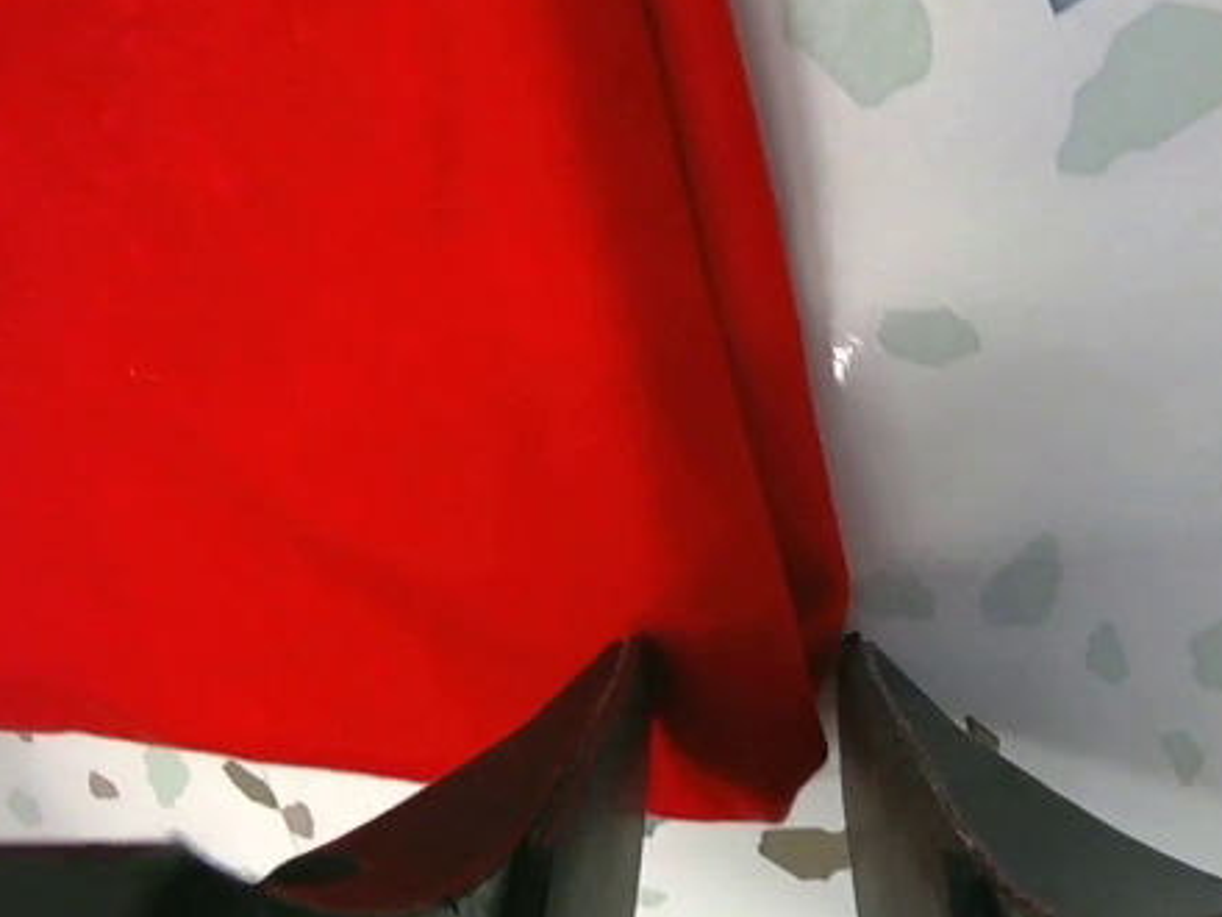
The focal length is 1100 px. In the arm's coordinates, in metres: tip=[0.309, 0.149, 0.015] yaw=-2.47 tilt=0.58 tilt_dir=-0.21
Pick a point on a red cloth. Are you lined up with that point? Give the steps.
Red cloth: at (326, 365)
Spot straight below the gripper: (742, 668)
Error right in the picture: about -0.061 m
Error up in the picture: about 0.037 m
Picture right, in the arm's axes = (cos(yaw), sin(yaw)) = (cos(-2.47), sin(-2.47)) = (-0.783, -0.622)
Picture up, in the arm's axes = (-sin(yaw), cos(yaw)) = (0.622, -0.783)
Move = error right * picture right + error up * picture up = -0.061 * (-0.783, -0.622) + 0.037 * (0.622, -0.783) = (0.071, 0.009) m
Goal = tip + move = (0.309, 0.149) + (0.071, 0.009) = (0.380, 0.158) m
Length of the move = sqrt(0.071^2 + 0.009^2) = 0.072 m
Lined up (within 0.02 m)? 0.072 >= 0.02, so no
